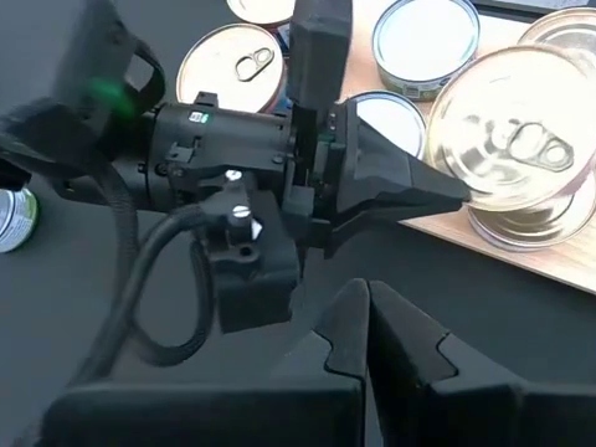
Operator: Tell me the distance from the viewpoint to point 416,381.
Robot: around 6 centimeters
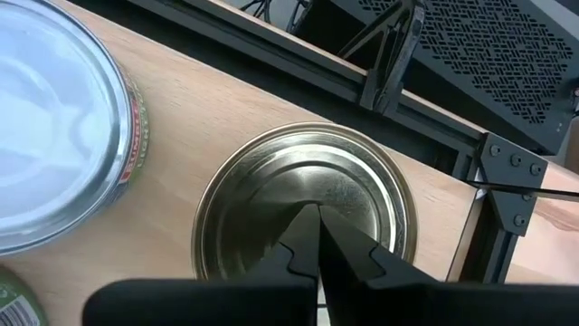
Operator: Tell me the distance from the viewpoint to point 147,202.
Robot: around 13 centimeters
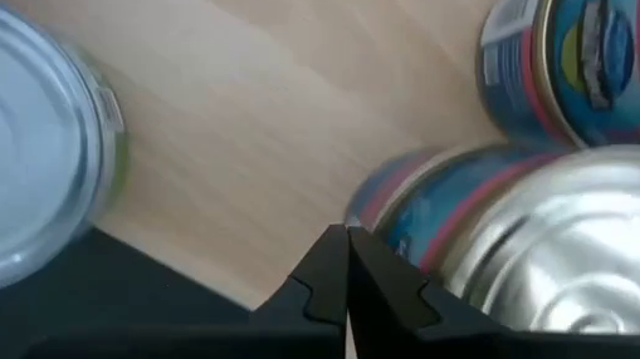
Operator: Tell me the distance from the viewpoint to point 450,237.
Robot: around 9 centimeters
